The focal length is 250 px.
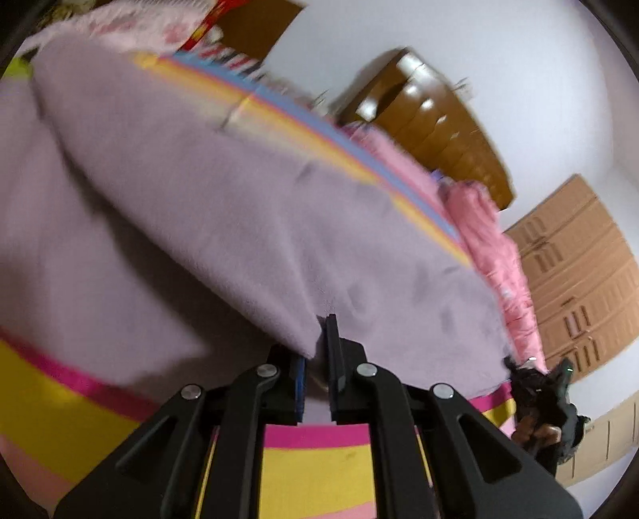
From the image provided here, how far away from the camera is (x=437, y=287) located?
27.7 cm

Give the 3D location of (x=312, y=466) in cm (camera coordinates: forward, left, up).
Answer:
(10.0, 0.3, -10.9)

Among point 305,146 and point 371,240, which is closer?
point 371,240

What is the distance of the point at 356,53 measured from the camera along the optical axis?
3.489 feet

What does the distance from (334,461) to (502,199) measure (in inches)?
98.05

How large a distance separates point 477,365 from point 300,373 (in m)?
0.287

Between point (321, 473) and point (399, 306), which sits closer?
point (321, 473)

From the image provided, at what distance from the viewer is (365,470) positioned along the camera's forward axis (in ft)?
0.368

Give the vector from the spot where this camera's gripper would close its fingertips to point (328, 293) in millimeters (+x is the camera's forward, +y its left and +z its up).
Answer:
(33, -7, 15)

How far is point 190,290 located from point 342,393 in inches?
3.25

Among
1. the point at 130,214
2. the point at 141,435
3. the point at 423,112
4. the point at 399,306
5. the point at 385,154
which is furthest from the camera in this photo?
the point at 423,112

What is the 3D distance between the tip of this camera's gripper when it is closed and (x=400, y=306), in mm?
111

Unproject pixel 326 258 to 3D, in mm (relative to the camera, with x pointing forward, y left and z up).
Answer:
(182, -6, 4)

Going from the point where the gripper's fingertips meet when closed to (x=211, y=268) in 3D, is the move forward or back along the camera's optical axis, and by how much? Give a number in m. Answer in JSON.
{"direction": "back", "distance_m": 0.023}

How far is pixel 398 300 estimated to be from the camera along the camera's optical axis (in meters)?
0.215

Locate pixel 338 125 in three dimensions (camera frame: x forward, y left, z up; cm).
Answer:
(133.6, -12.0, 83.9)

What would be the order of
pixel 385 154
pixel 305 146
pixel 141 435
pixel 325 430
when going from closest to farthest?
pixel 141 435, pixel 325 430, pixel 305 146, pixel 385 154

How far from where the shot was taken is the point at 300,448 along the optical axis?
0.339ft

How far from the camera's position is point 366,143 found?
41.68 inches

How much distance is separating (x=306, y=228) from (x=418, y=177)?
1.232 metres

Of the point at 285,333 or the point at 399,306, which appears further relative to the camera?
the point at 399,306

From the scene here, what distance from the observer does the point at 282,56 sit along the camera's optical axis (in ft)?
3.480

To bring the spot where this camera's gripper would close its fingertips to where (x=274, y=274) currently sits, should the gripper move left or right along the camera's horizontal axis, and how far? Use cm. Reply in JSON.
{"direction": "left", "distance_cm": 2.2}

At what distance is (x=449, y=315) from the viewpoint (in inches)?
10.38

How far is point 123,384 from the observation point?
6.9cm

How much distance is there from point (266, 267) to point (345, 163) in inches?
11.70

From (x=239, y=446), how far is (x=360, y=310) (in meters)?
0.141
